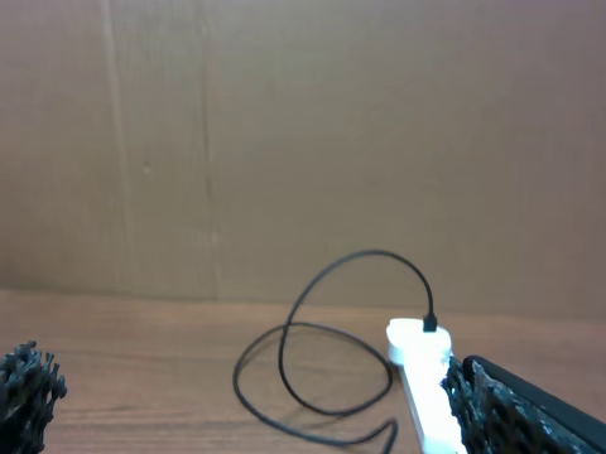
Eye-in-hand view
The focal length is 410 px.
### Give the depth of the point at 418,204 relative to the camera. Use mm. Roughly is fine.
619 millimetres

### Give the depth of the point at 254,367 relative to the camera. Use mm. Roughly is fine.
508 millimetres

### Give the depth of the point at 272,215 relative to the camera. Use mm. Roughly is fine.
636 millimetres

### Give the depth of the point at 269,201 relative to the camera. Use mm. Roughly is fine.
628 millimetres

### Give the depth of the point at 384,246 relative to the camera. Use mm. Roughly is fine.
642 millimetres

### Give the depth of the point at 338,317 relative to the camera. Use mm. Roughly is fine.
636 millimetres

